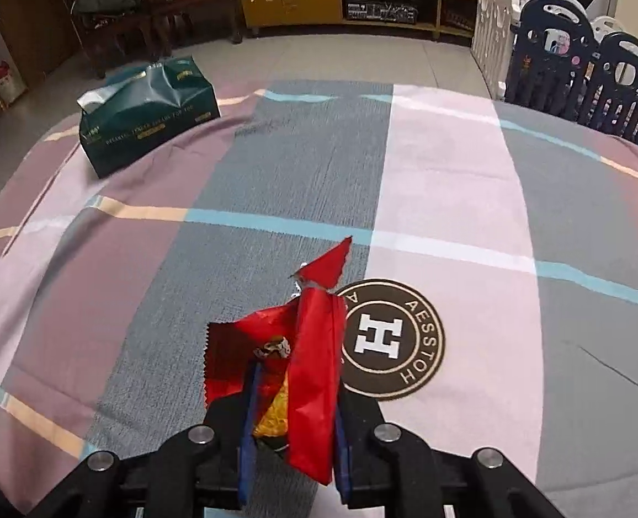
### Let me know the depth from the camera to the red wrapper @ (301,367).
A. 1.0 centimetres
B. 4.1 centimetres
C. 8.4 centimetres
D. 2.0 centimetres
C

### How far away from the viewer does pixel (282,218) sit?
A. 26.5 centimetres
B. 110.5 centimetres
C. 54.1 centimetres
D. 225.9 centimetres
A

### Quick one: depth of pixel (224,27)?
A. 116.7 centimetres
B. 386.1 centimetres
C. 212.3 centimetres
C

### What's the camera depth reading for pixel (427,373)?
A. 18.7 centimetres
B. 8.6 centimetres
A

